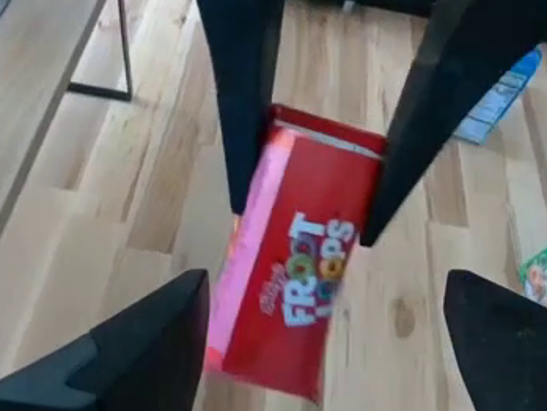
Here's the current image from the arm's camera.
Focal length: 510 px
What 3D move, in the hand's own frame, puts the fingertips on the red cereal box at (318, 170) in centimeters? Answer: 0.3cm to the left, 2.0cm up and 2.5cm forward to get there.
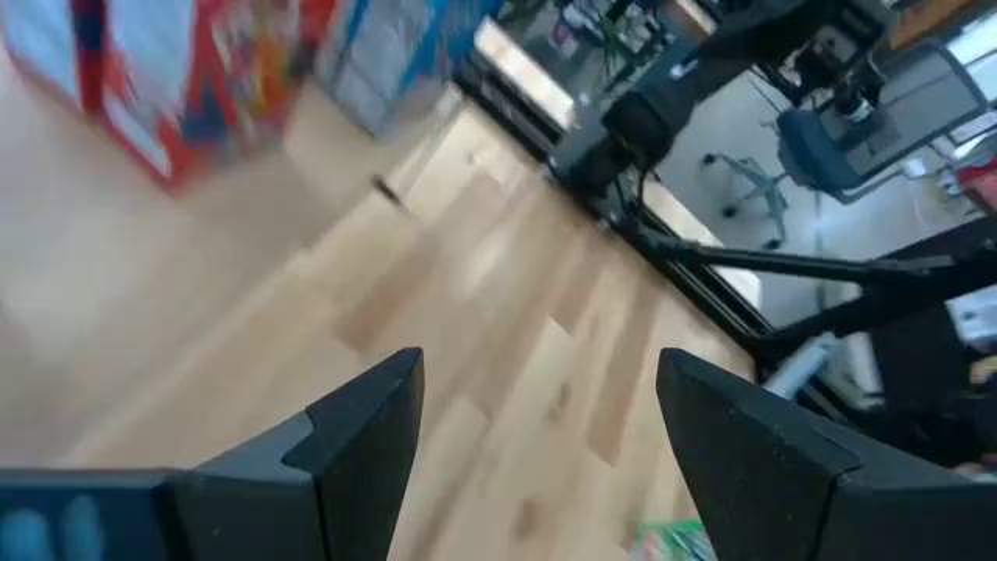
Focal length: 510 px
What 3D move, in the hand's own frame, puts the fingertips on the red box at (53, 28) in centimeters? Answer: 19.0cm to the left, 8.3cm up and 12.7cm forward to get there.
